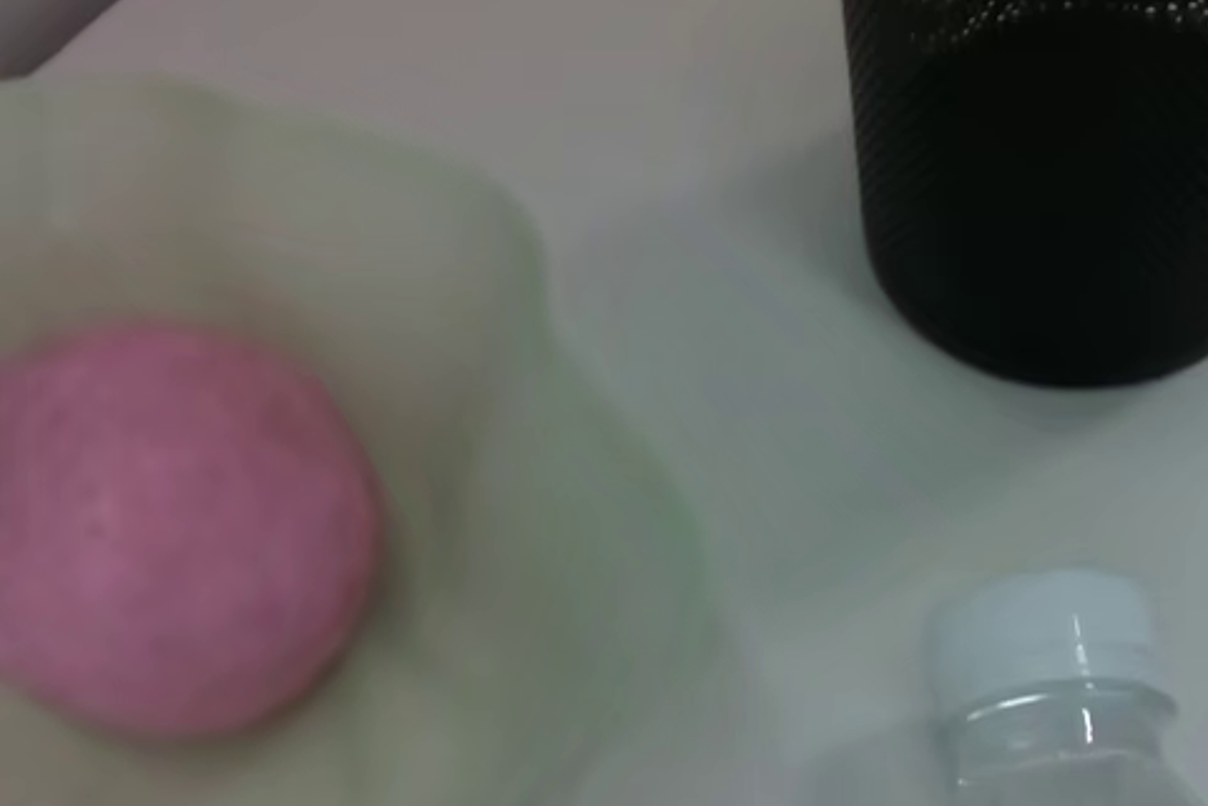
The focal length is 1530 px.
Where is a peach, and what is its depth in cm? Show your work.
Position in the image: (164, 531)
Edge pixels: (192, 330), (192, 736)
Size in the image = 736 − 330 = 406 px
Physical size ≈ 6.3 cm
Depth = focal length × physical size ÷ size in the image = 1530 × 6.3 ÷ 406 = 23.7 cm
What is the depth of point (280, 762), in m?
0.261
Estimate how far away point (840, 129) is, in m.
0.304
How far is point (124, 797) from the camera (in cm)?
26.1
